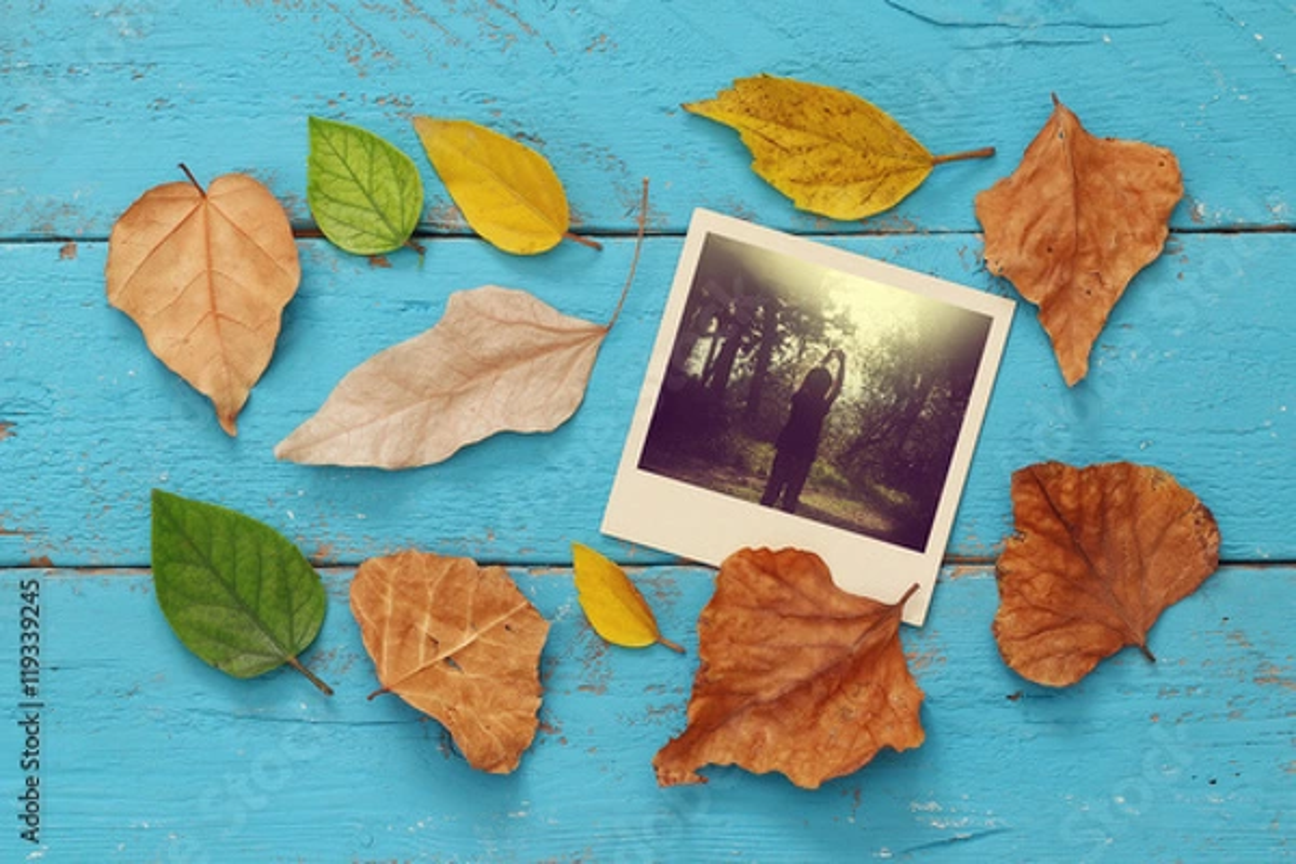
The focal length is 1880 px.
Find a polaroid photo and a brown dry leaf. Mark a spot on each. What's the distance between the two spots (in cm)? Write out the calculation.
Polaroid photo: pixel (806, 409), depth ≈ 58.2 cm
Brown dry leaf: pixel (456, 383), depth ≈ 57.6 cm
Difference in the image plane ≈ 10.8 cm
Depth difference = 58.2 - 57.6 = 0.6 cm
Distance = sqrt(difference in the image plane^2 + depth difference^2) = sqrt(10.8^2 + 0.6^2) = 10.8 cm
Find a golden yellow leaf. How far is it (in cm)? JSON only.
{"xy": [824, 145], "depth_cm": 57.9}
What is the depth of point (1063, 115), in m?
0.577
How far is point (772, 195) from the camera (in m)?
0.587
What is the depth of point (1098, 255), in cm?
57.6
